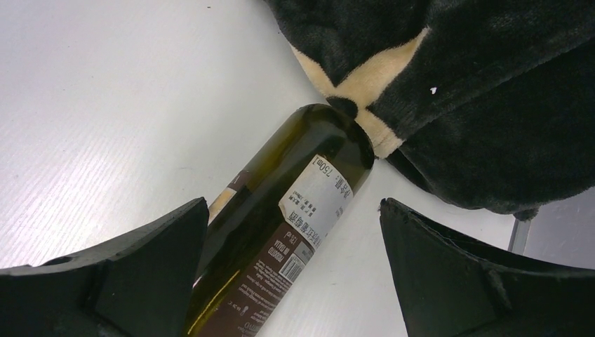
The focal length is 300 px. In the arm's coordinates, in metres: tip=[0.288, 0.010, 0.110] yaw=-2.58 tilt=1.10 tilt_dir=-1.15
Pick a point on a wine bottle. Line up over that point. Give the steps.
Wine bottle: pixel (278, 208)
Going straight down, the gripper lands at: (278, 208)
Offset right in the picture ≈ 0.000 m
Offset up in the picture ≈ 0.000 m
Picture right, in the arm's axes = (cos(yaw), sin(yaw)) = (cos(-2.58), sin(-2.58)) = (-0.846, -0.533)
Picture up, in the arm's axes = (-sin(yaw), cos(yaw)) = (0.533, -0.846)
Move = offset right · picture right + offset up · picture up = 0.000 · (-0.846, -0.533) + 0.000 · (0.533, -0.846) = (0.000, 0.000) m
Goal = tip + move = (0.288, 0.010) + (0.000, 0.000) = (0.288, 0.010) m
Distance to move = √(0.000² + 0.000²) = 0.000 m
Lined up already (within 0.02 m)? 0.000 < 0.02, so yes
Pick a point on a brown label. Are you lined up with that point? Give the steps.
Brown label: pixel (241, 315)
Going straight down, the gripper lands at: (278, 208)
Offset right in the picture ≈ -0.020 m
Offset up in the picture ≈ -0.060 m
Picture right, in the arm's axes = (cos(yaw), sin(yaw)) = (cos(-2.58), sin(-2.58)) = (-0.846, -0.533)
Picture up, in the arm's axes = (-sin(yaw), cos(yaw)) = (0.533, -0.846)
Move = offset right · picture right + offset up · picture up = -0.020 · (-0.846, -0.533) + (-0.060) · (0.533, -0.846) = (-0.015, 0.061) m
Goal = tip + move = (0.288, 0.010) + (-0.015, 0.061) = (0.273, 0.071) m
Distance to move = √((-0.015)² + 0.061²) = 0.063 m
Lined up (within 0.02 m)? 0.063 ≥ 0.02, so no
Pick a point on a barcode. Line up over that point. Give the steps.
Barcode: pixel (294, 266)
Going straight down, the gripper lands at: (278, 208)
Offset right in the picture ≈ 0.011 m
Offset up in the picture ≈ -0.034 m
Picture right, in the arm's axes = (cos(yaw), sin(yaw)) = (cos(-2.58), sin(-2.58)) = (-0.846, -0.533)
Picture up, in the arm's axes = (-sin(yaw), cos(yaw)) = (0.533, -0.846)
Move = offset right · picture right + offset up · picture up = 0.011 · (-0.846, -0.533) + (-0.034) · (0.533, -0.846) = (-0.027, 0.023) m
Goal = tip + move = (0.288, 0.010) + (-0.027, 0.023) = (0.261, 0.033) m
Distance to move = √((-0.027)² + 0.023²) = 0.035 m
Lined up already (within 0.02 m)? 0.035 ≥ 0.02, so no
